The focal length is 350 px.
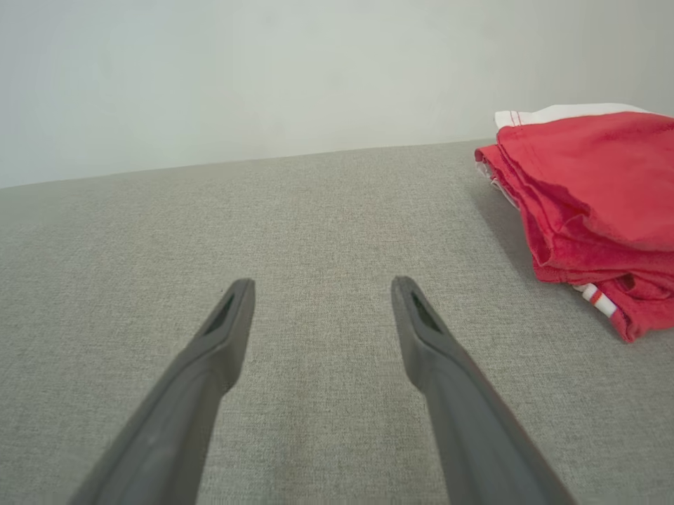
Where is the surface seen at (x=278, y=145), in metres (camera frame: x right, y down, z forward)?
(-0.107, -0.195, 0.641)

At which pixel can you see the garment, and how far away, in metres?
[629,203], 0.196 metres

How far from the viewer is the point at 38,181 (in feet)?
2.266

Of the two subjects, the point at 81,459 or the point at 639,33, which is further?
the point at 639,33

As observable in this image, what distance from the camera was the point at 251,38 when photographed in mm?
555

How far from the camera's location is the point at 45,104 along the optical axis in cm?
61.4

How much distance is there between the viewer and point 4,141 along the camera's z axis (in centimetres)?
64.9

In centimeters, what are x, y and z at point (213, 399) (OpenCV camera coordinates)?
(-2.8, 3.3, 7.4)

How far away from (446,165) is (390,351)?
25.2cm

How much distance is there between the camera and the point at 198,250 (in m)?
0.275

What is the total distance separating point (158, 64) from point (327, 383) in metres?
0.623

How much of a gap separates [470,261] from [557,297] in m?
0.057

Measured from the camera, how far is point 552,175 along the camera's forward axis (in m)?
0.216

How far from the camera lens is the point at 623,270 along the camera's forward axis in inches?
7.23

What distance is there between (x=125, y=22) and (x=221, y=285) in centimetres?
55.4

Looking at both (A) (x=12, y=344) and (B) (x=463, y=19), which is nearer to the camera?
(A) (x=12, y=344)

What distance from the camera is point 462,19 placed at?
53.2 centimetres

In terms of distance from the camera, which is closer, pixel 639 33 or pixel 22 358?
pixel 22 358
